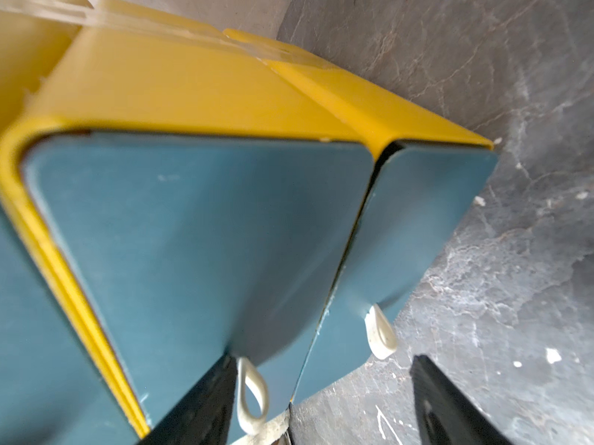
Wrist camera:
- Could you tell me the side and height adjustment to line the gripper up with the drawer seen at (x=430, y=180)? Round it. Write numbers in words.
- four centimetres to the right, six centimetres up
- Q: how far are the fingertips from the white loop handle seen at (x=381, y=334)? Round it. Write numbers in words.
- four centimetres
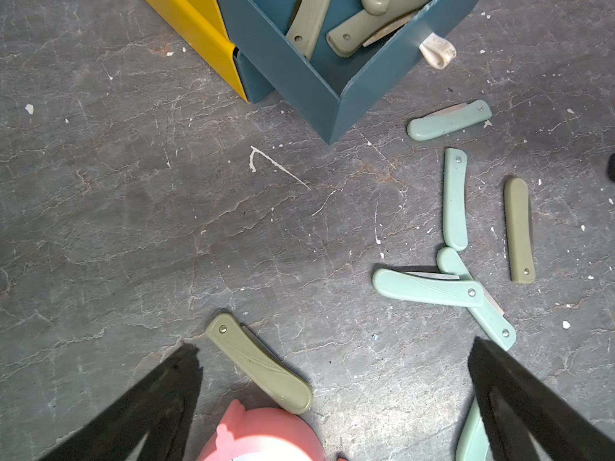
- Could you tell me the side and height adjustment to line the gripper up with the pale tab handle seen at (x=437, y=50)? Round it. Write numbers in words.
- seven centimetres to the right, nine centimetres up
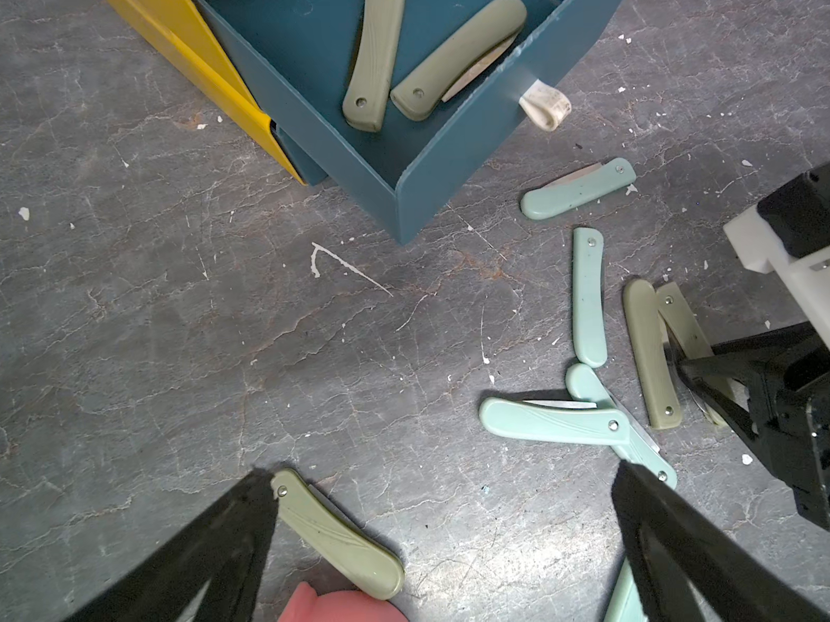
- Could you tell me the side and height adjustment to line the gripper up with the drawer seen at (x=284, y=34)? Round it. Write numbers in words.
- nine centimetres to the left, twelve centimetres up
